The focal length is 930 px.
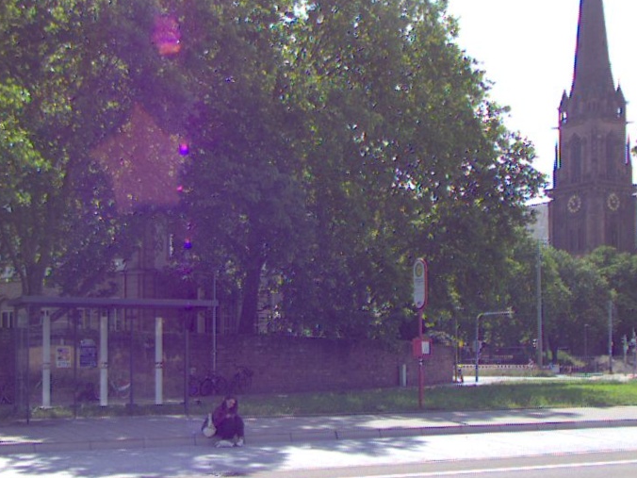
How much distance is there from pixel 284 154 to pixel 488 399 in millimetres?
13294

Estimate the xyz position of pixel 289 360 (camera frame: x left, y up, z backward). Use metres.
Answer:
(1.32, -5.03, -40.00)

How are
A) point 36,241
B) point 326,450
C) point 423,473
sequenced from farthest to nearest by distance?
point 36,241 → point 326,450 → point 423,473

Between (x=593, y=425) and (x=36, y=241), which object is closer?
(x=593, y=425)

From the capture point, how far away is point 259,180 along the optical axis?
90.9ft

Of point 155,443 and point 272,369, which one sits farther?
point 272,369

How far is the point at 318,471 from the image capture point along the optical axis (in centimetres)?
1277

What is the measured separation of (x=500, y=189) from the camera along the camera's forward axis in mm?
48292

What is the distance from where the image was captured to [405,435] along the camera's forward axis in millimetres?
17918

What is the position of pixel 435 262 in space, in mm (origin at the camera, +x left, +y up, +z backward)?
(-5256, -1097, -43971)

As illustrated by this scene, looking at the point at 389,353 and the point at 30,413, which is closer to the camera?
the point at 30,413

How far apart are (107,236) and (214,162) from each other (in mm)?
5475

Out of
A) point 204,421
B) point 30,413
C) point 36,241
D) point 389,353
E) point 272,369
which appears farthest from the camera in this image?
point 389,353

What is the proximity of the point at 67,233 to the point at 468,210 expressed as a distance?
1868 centimetres

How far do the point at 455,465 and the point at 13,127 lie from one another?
40.6ft

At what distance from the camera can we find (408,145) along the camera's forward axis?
3630 centimetres

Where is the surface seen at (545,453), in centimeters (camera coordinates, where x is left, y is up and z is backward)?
(-354, -329, -1507)

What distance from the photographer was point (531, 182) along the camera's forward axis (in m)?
48.9

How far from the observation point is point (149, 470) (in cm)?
1291

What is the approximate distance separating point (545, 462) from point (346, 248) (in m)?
27.2

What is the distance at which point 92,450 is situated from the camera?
14.8 metres

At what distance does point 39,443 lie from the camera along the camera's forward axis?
50.5 feet

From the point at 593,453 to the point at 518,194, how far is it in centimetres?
3445
